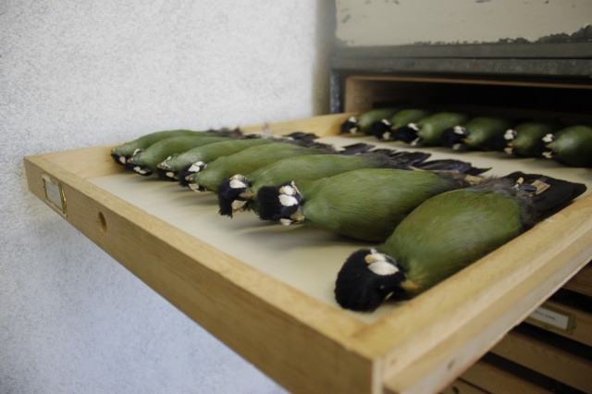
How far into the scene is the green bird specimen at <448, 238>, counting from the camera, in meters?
0.722 meters or so.

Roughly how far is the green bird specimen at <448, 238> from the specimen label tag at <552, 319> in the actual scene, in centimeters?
They're about 61.6 centimeters apart.

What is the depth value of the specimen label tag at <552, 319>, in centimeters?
Approximately 123.2 centimeters.

